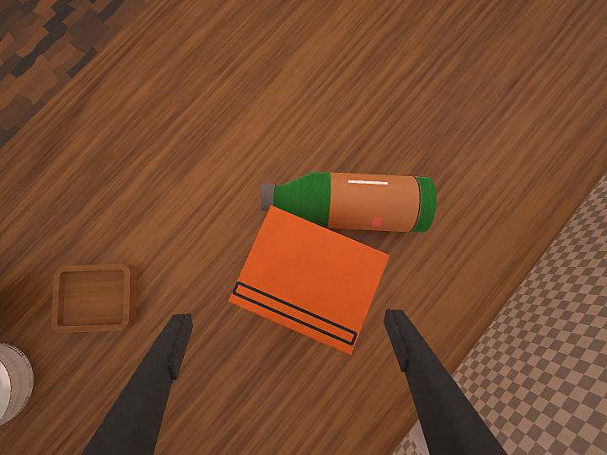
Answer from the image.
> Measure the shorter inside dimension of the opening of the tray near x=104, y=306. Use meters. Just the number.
0.058
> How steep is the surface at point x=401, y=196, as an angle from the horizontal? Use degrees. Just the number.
2
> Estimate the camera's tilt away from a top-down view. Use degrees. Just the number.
6
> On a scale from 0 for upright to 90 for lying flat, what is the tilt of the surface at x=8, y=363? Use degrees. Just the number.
0
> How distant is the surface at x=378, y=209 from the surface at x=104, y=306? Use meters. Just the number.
0.313
